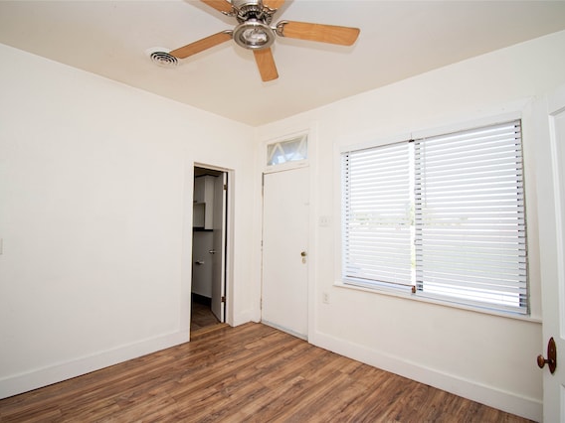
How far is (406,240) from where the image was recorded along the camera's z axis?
2.66 metres

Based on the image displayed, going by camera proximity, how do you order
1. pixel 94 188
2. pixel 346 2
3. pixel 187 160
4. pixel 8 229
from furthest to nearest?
pixel 187 160 > pixel 94 188 > pixel 8 229 > pixel 346 2

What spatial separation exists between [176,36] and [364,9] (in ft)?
4.46

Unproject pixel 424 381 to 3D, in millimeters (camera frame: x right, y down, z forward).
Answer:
(1223, 1483, 2459)

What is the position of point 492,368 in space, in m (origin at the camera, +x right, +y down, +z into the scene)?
(1.60, 1.20, 2.19)

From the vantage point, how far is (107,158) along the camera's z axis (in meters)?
2.63

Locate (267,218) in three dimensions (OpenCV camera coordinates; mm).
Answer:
(-228, 105, 3868)

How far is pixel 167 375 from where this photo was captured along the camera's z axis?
2.44 metres

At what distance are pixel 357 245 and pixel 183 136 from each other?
237cm

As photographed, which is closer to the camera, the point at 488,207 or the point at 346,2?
the point at 346,2

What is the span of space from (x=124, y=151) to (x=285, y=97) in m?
1.82

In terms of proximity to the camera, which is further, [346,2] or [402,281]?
[402,281]

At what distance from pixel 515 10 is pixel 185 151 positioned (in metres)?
3.06

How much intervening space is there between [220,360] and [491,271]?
99.8 inches

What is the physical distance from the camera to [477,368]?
2.24 m

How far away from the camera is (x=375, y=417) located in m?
2.01

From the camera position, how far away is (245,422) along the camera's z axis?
1.89 m

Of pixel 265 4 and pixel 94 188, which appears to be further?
pixel 94 188

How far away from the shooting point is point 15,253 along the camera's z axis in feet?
6.94

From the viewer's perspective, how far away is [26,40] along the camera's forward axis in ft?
6.73

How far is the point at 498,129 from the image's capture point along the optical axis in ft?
7.47

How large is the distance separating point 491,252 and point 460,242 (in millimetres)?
216

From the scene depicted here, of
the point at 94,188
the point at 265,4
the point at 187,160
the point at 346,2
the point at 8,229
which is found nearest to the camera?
the point at 265,4
